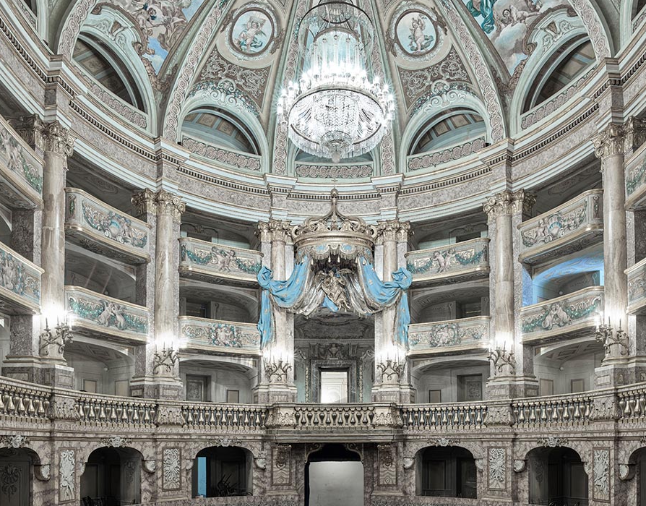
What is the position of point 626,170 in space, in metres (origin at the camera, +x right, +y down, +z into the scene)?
(6.82, -1.84, 16.66)

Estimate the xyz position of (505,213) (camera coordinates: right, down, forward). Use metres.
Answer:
(5.25, -1.13, 21.31)

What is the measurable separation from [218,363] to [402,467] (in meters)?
6.89

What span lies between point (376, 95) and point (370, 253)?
5.80 metres

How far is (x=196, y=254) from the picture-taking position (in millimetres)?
22414

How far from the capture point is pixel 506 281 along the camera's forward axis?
20.9m

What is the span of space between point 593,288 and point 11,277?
13080 millimetres

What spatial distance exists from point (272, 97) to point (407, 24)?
16.0 ft

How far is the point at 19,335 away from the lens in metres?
16.1

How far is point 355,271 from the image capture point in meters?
21.5

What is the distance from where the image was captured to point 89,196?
1898 cm

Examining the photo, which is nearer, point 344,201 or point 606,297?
point 606,297

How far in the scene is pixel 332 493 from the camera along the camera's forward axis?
2835 centimetres

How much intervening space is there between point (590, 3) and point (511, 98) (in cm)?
444

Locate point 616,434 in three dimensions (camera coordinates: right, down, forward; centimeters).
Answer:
(612, 378, 1528)

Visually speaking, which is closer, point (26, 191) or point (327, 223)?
point (26, 191)

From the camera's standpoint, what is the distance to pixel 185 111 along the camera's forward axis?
23.1 m

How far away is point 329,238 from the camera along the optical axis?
2053 cm

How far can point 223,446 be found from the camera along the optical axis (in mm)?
22419

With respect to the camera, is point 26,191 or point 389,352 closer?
point 26,191

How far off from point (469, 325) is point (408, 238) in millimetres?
3714
